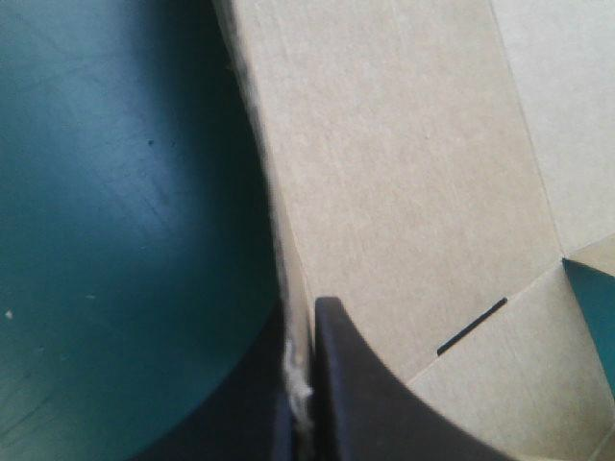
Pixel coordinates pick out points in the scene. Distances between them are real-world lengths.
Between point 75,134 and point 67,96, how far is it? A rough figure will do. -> 18 millimeters
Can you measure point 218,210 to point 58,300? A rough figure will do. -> 81 millimeters
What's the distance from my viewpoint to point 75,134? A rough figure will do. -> 220 millimeters
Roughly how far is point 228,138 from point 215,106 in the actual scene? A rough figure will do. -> 17 millimeters
